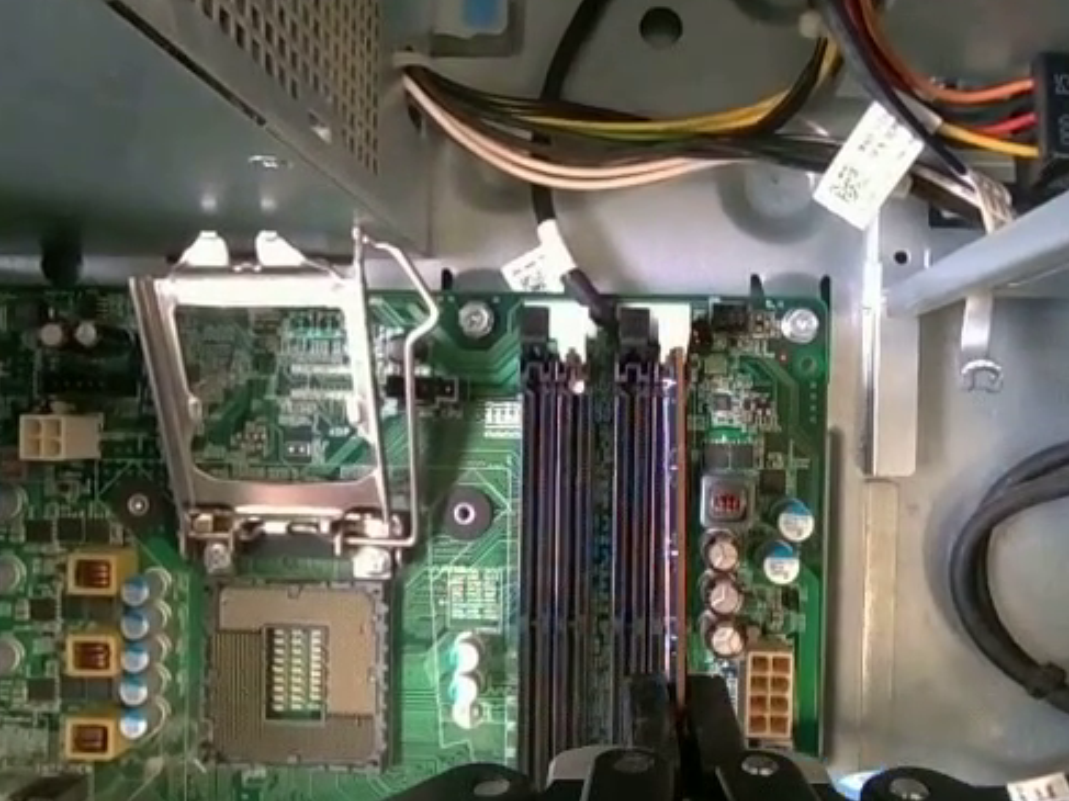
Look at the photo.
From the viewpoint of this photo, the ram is 0.184m away.
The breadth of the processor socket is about 0.041m.
